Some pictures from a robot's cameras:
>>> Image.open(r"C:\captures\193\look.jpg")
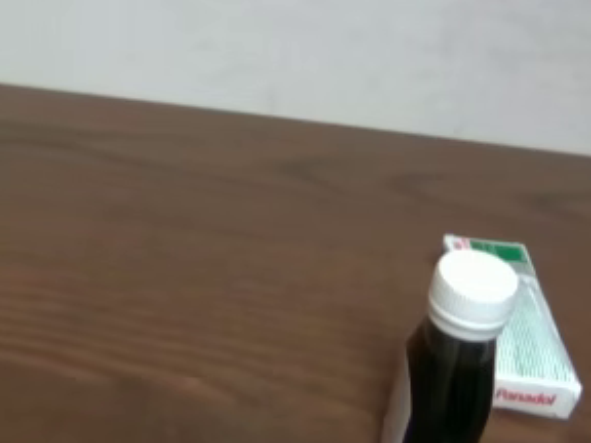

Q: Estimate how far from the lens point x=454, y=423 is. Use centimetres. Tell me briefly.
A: Estimated at 25.3 cm.
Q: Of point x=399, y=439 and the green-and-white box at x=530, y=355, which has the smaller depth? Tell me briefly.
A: Going with point x=399, y=439.
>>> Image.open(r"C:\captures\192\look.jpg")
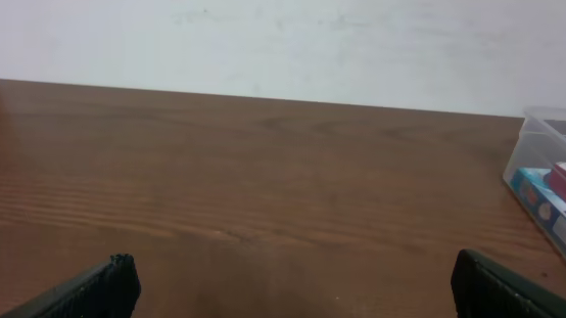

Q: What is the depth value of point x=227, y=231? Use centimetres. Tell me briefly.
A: Somewhere near 33.4 cm.
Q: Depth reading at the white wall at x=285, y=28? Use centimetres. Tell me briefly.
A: I'd say 54.4 cm.
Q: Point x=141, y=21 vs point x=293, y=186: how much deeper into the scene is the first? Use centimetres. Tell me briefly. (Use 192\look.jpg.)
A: Just about 15.1 cm.
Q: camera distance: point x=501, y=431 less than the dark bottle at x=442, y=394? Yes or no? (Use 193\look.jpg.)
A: No.
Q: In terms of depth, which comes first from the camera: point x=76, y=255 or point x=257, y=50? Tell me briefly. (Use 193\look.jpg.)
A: Point x=76, y=255 sits closer.
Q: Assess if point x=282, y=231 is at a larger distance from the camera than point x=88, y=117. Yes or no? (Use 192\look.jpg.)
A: No.
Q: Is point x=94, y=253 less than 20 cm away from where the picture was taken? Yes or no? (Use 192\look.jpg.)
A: No.
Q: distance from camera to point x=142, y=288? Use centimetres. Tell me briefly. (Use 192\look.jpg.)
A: Close to 27.4 cm.
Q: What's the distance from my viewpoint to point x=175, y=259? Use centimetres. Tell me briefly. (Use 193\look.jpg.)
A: I'd say 41.9 cm.
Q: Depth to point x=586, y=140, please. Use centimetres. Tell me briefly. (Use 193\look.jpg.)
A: Point x=586, y=140 sits about 60.9 cm away.
